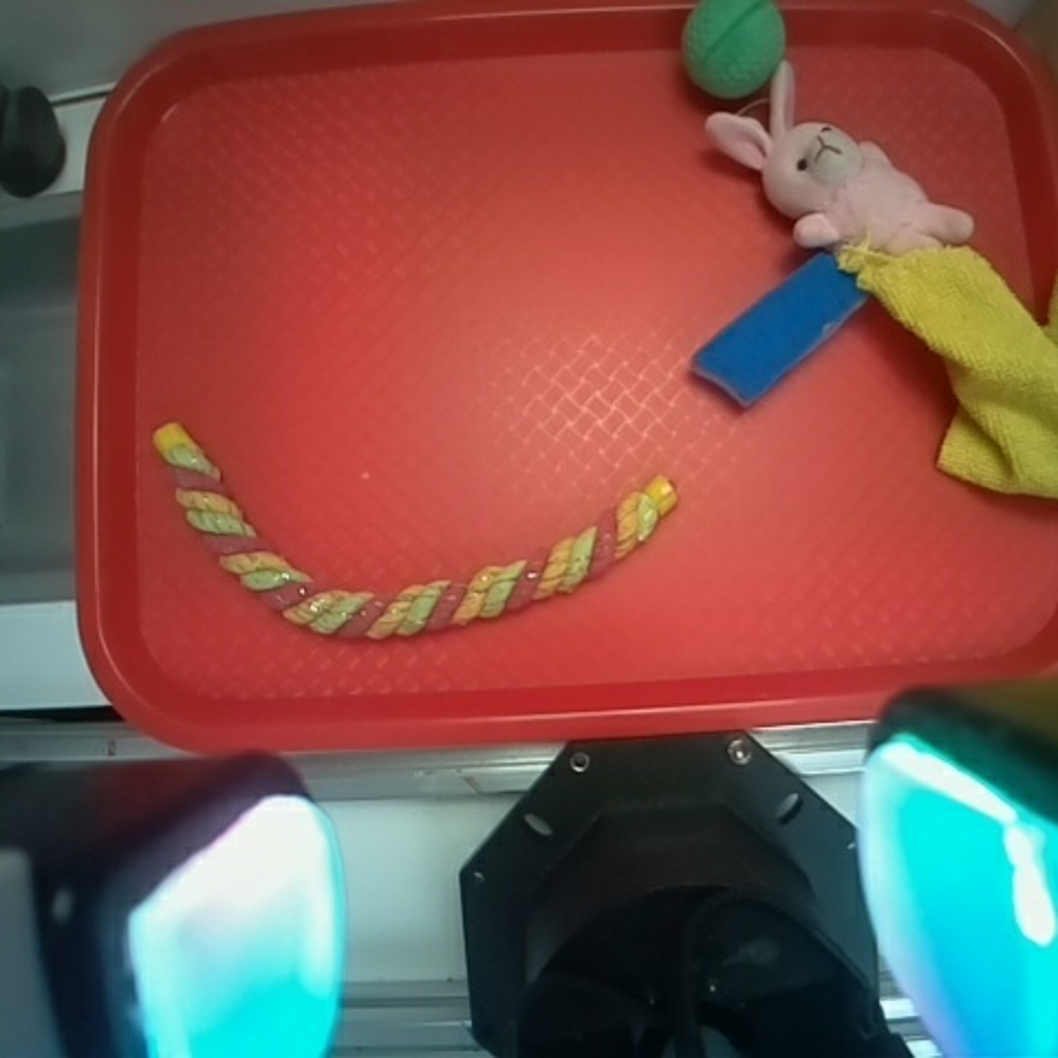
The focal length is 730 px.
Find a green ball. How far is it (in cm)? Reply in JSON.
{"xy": [732, 42], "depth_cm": 27.4}
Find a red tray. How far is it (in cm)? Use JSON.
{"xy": [600, 693], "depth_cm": 28.2}
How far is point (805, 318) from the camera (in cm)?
27.9
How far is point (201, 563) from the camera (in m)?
0.29
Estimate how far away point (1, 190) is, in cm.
29.7
